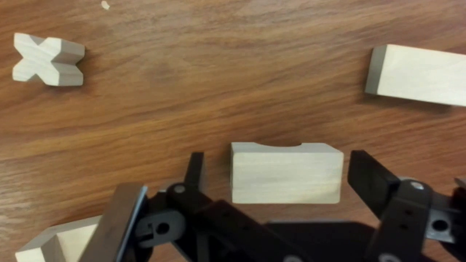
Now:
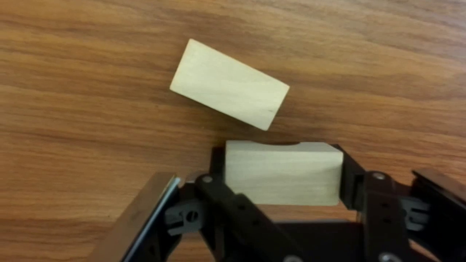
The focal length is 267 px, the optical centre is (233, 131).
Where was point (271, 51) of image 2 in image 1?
[445, 31]
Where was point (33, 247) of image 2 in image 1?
out of view
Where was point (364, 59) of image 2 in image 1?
out of view
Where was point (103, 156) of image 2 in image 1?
hidden
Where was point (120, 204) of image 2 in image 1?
hidden
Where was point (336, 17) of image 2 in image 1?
out of view
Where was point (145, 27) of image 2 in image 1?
[330, 55]
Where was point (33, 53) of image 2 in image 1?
[246, 112]
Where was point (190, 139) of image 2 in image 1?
[392, 139]
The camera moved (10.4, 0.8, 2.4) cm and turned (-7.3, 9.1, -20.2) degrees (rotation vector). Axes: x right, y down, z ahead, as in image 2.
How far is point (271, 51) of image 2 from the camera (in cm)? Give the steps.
In image 1: (445, 31)
Lens distortion: small
Without the rotation = (445, 31) rotated by (7.3, -9.1, 20.2) degrees = (414, 73)
Shift in x = 414 - 271 = 143 px
Pixels from centre = 414 - 233 = 181 px
Depth = (focal length * move right - pixels from centre * move ahead) / shift = (267 * 10.4 - 181 * 2.4) / 143 = (2776.8 - 434.4) / 143 = 2342.4 / 143 = 16.4 cm
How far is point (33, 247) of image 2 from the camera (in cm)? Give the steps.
In image 1: out of view, so can't triangulate
Depth: about 19.3 cm
